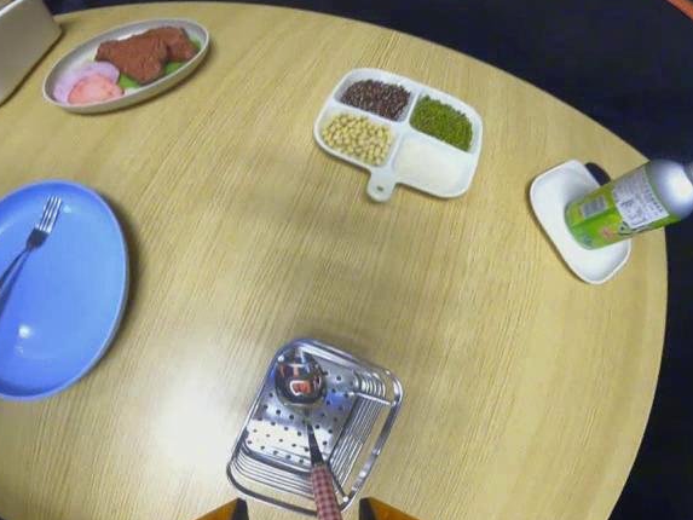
camera depth of the spot at [604, 209] - 32.2 cm.
the spot at [627, 328] depth - 36.5 cm.
divided tray in frame - 1.
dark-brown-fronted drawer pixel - Not found.
small white dish pixel - [596, 264]
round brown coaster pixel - Not in view.
